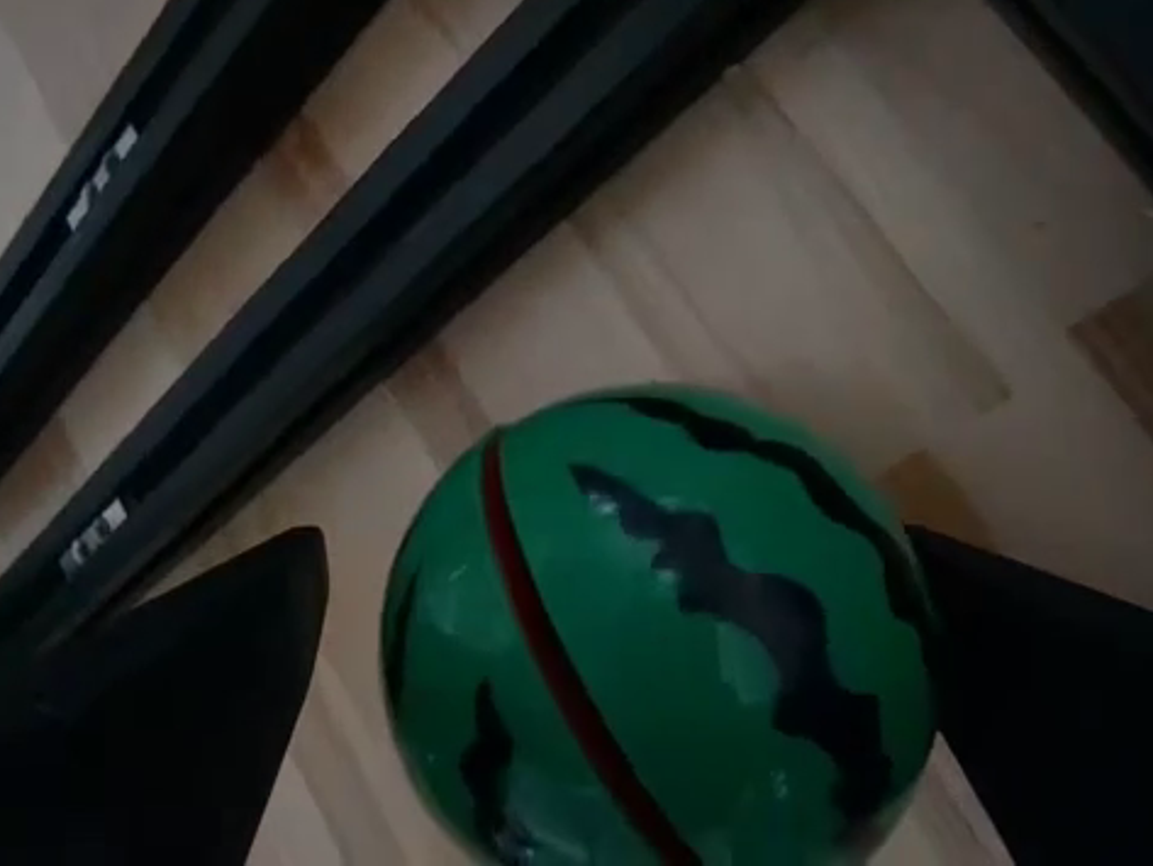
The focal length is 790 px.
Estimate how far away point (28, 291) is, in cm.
17.4
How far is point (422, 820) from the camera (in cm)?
15.7
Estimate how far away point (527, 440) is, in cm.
8.7
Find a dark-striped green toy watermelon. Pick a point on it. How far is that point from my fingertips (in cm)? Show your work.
Where the fingertips would meet: pixel (612, 573), depth ≈ 11.0 cm
Dark-striped green toy watermelon: pixel (656, 613), depth ≈ 7.2 cm
Ahead = object depth - fingertip depth = 7.2 - 11.0 = -3.8 cm
Right of the fingertips ≈ 0.1 cm
Down from the fingertips ≈ -0.3 cm
Total distance = √(ahead² + right² + down²) = √((-3.8)² + 0.1² + (-0.3)²) = 3.8 cm
